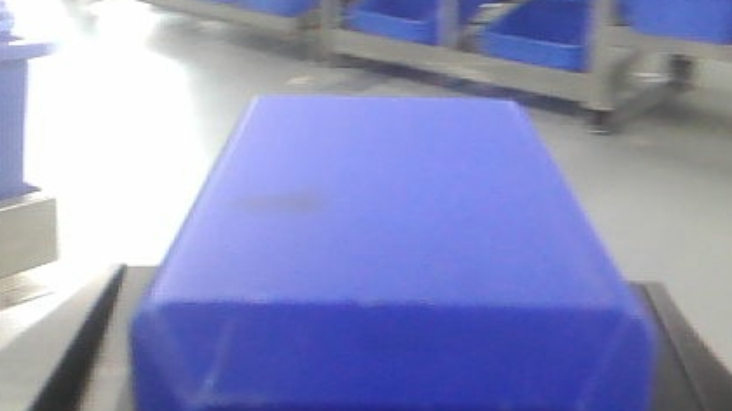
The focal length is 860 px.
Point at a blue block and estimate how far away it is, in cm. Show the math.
Pixel: (391, 340)
Edge pixels: (133, 350), (652, 350)
Size in pixels = 652 - 133 = 519 px
Actual size ≈ 4.6 cm
Distance = focal length · actual size / size in pixels = 860 · 4.6 / 519 = 7.6 cm
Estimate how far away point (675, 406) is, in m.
0.090
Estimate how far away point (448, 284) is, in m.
0.081
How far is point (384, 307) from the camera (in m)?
0.078
